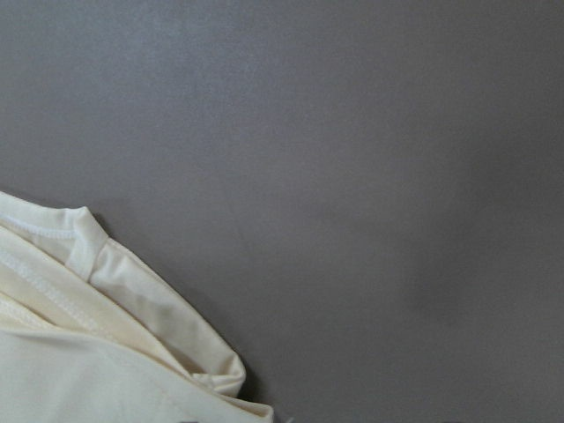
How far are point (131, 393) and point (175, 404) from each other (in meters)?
0.027

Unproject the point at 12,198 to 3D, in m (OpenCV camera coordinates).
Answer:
(-0.154, -0.007, 0.231)

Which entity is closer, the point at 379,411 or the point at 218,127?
the point at 379,411

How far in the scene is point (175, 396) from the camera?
186mm

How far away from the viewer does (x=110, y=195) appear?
21.7cm

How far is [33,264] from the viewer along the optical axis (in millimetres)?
224

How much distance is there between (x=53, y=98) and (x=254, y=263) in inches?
5.84

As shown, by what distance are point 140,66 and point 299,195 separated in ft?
0.360

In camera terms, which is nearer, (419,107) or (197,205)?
(419,107)

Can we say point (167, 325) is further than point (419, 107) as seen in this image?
Yes

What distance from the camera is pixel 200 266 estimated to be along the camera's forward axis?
0.203 m

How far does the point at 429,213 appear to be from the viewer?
0.580 feet

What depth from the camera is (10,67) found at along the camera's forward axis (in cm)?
23.6

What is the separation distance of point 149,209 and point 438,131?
0.145 metres

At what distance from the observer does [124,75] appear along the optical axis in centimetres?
21.7

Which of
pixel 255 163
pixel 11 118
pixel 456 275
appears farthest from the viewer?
pixel 11 118

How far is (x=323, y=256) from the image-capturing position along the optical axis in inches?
7.40

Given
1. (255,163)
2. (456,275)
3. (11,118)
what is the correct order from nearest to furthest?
(456,275) → (255,163) → (11,118)

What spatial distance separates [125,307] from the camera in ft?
0.691

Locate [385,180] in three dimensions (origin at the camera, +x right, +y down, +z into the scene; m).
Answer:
(0.046, -0.013, 0.182)

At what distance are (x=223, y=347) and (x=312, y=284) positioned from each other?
5.4 centimetres

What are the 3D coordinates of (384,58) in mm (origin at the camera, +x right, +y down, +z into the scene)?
(46, -68, 183)

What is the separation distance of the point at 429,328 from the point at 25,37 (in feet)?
0.873
